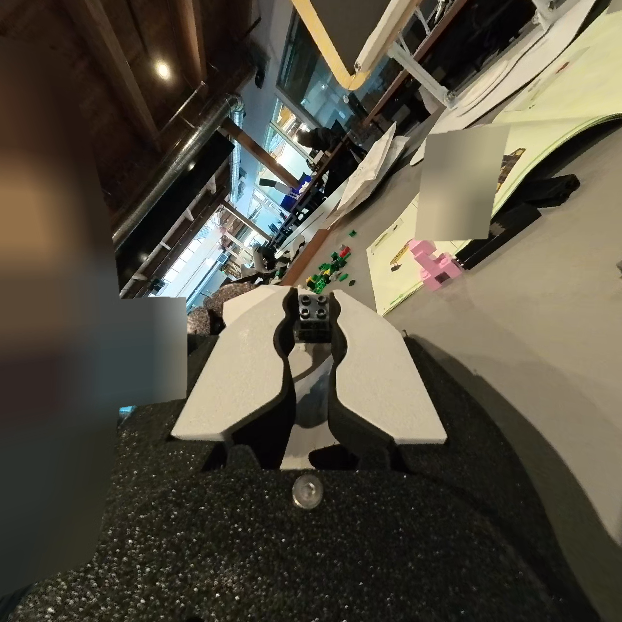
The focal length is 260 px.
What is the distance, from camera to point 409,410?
69mm

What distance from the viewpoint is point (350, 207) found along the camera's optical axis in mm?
539

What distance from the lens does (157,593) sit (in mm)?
38

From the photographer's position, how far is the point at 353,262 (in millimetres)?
399

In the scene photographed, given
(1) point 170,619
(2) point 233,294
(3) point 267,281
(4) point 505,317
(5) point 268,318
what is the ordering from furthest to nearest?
(3) point 267,281, (2) point 233,294, (4) point 505,317, (5) point 268,318, (1) point 170,619

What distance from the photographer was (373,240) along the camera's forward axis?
1.267 feet

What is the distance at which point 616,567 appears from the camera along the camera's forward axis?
0.225 ft

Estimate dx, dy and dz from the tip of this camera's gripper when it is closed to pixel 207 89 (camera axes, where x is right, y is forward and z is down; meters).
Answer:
(-1.679, 4.103, -3.588)

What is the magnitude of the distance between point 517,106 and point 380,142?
1.147ft

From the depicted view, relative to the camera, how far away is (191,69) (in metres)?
3.868

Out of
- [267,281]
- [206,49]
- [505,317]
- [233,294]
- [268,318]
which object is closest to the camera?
[268,318]

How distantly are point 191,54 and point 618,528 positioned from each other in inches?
212.63

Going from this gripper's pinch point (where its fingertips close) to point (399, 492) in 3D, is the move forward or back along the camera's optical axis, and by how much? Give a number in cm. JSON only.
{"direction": "back", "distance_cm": 9.4}

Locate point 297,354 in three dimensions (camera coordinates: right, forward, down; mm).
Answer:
(-8, 152, 25)

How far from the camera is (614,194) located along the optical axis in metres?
0.129

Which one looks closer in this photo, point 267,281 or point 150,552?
point 150,552

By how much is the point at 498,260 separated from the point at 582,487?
124mm

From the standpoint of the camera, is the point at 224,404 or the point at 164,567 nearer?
the point at 164,567

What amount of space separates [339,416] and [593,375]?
99 mm

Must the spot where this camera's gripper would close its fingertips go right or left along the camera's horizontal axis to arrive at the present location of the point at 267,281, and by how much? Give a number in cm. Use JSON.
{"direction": "left", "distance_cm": 12.4}

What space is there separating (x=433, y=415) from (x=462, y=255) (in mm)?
154

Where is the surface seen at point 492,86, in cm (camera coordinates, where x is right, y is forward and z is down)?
(23.7, 34.2, -29.4)

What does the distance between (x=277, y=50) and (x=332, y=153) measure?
284.4 cm

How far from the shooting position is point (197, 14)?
3154 mm

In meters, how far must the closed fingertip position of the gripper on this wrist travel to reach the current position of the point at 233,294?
0.079

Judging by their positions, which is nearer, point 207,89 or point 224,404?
point 224,404

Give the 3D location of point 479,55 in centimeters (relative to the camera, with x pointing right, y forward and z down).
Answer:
(92.4, 143.2, -140.3)
